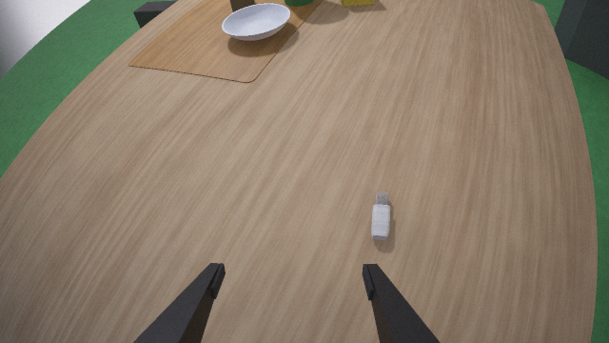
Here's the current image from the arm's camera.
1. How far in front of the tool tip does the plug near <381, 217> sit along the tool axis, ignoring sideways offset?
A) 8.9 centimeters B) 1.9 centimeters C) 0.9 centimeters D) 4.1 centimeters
A
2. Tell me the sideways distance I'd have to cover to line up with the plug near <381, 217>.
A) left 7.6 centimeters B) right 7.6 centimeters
B
